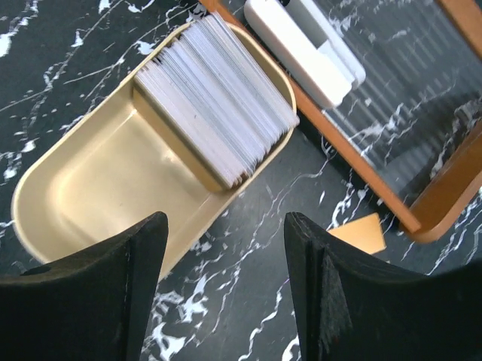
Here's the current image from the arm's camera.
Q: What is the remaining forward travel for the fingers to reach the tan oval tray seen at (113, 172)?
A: Around 6.2 cm forward.
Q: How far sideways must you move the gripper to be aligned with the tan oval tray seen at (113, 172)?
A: Best guess: 8.4 cm to the left.
